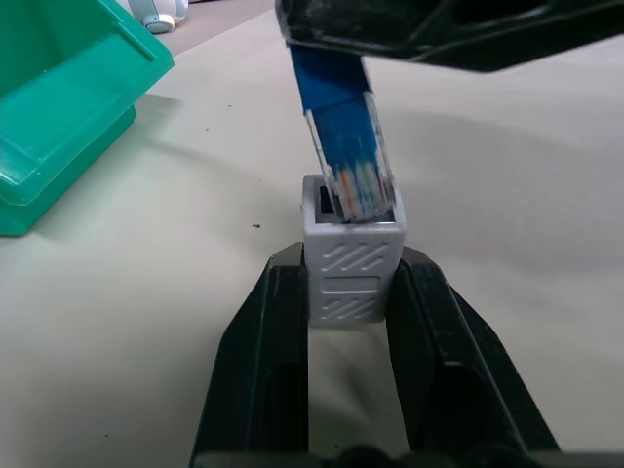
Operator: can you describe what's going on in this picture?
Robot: two dark gripper fingers are holding a small white coupler above a pale surface. a clear plug on a blue cable, held by another dark part from above, is at the coupler's top opening. a green plastic container sits off to the left.
Operator: camera-to-spot at 20,176 minus camera-to-white coupler @ 351,273? Answer in mm.
Robot: 28 mm
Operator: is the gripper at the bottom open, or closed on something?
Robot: it's closed on the white coupler.
Operator: Please determine whether the spot at 159,60 is closer to the camera than the spot at 77,446.
Robot: no
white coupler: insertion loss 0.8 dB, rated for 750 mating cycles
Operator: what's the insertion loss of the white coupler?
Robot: the white coupler's insertion loss is 0.8 dB.
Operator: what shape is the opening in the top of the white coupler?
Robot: roughly rectangular
